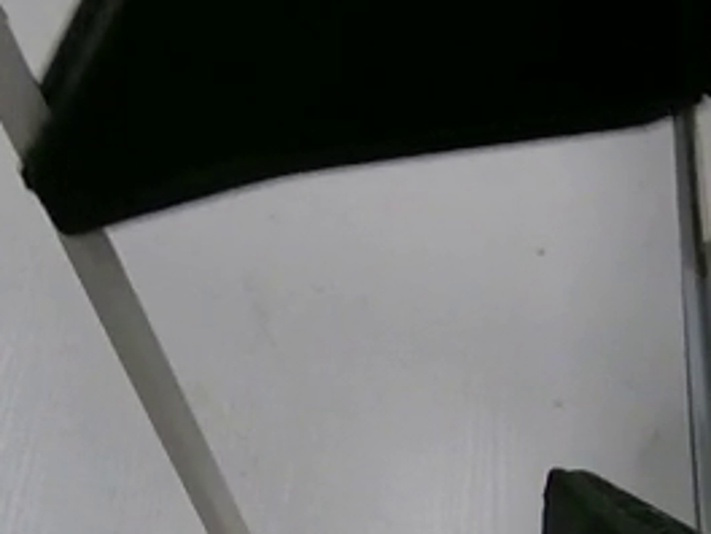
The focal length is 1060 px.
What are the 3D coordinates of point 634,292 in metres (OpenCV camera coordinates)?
(0.150, 0.015, 0.587)

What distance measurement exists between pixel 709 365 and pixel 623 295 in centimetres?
5.8

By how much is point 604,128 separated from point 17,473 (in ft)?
1.201

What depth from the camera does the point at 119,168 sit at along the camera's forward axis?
0.445ft

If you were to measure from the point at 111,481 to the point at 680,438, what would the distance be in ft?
0.949

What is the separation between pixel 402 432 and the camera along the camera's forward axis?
1.644ft

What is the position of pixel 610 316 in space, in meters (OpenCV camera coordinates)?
(0.134, 0.028, 0.573)

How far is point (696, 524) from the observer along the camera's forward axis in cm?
52.4

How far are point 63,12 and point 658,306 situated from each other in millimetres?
359

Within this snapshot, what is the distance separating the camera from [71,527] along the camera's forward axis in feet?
1.415

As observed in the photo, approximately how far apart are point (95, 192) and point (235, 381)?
0.359 metres

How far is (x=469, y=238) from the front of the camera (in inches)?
22.56

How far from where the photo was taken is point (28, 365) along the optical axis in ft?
1.521

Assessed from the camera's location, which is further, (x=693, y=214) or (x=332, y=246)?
(x=693, y=214)

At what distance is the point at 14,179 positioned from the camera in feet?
1.678

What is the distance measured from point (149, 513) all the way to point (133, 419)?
0.045m

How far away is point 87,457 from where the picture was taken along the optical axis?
1.475ft

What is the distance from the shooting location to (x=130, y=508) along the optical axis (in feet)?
1.454

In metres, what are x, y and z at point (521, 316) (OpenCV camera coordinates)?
(0.085, 0.027, 0.556)
